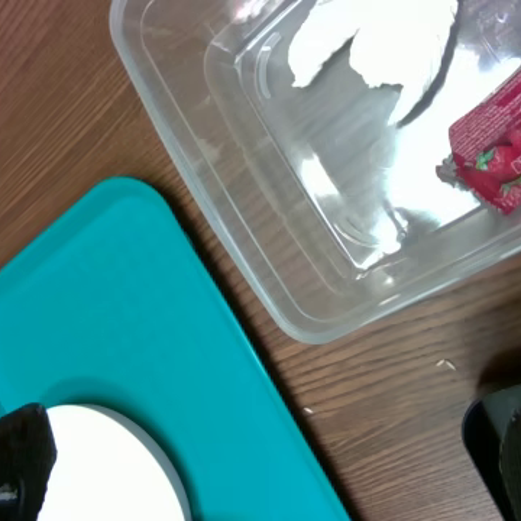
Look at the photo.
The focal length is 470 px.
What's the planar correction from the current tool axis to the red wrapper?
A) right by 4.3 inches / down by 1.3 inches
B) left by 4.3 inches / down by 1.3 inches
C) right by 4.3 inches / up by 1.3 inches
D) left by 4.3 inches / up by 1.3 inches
C) right by 4.3 inches / up by 1.3 inches
